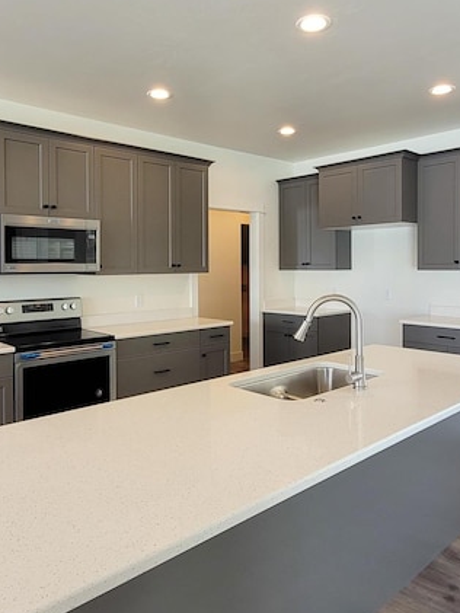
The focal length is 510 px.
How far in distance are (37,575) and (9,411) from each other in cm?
264

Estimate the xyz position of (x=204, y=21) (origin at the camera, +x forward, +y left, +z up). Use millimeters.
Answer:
(2450, 129, 1436)

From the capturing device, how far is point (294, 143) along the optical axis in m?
5.13

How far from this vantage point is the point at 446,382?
222 cm

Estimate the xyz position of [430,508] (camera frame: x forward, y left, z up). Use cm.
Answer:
(245, -93, -93)

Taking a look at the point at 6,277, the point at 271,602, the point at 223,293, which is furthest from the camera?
the point at 223,293

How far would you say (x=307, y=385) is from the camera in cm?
256

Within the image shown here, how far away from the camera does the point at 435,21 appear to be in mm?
2481

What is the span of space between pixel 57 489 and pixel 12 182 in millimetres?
2840

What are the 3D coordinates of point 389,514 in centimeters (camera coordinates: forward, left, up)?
(216, -66, -85)

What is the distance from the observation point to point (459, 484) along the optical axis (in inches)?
105

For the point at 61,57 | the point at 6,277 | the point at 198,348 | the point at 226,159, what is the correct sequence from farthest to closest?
the point at 226,159 > the point at 198,348 > the point at 6,277 > the point at 61,57

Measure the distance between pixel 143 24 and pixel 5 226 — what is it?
66.7 inches

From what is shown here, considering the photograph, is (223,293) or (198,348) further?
(223,293)

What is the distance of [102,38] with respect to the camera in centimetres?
264

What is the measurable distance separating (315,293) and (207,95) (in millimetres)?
3157

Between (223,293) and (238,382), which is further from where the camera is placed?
(223,293)

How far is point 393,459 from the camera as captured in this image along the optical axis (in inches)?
85.2

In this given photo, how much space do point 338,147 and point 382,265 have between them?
4.45 feet

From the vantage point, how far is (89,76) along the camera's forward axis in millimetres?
3199

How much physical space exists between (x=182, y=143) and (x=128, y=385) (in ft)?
8.17

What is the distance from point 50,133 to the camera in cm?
361

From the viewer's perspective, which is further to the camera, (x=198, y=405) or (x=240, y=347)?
(x=240, y=347)
